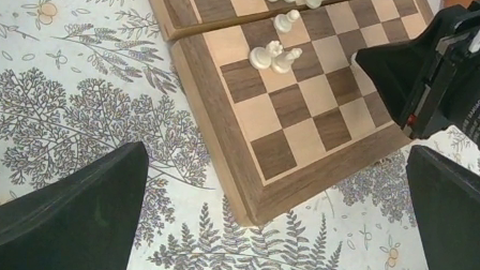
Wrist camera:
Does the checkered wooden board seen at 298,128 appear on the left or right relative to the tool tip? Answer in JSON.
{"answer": "right"}
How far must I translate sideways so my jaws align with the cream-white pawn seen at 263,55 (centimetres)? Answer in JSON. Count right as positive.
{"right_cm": -1.6}
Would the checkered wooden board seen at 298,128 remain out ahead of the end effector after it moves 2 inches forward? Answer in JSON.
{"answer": true}
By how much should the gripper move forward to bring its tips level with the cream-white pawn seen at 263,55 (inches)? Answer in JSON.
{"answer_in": 6.8}
